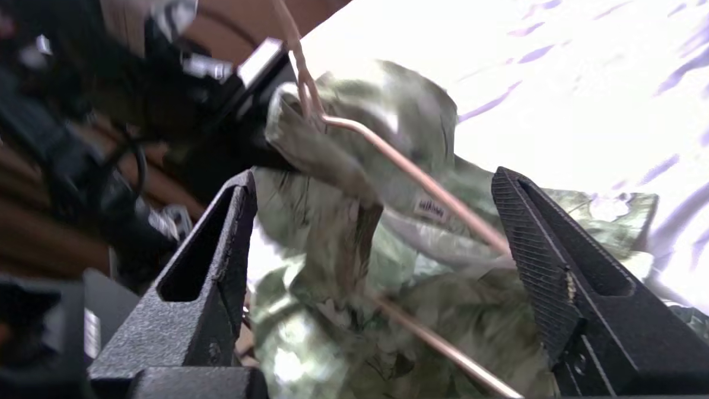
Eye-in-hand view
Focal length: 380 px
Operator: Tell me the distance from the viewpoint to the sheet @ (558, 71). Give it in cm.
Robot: That's 44.1 centimetres.
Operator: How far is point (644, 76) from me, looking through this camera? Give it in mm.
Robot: Roughly 388 millimetres.
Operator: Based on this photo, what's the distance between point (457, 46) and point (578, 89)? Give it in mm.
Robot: About 191 millimetres apart.
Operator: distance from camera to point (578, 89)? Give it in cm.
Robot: That's 41.7 centimetres.
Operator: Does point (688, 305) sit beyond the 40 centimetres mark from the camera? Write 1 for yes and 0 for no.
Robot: 0
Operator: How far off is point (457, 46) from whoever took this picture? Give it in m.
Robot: Roughly 0.547 metres.
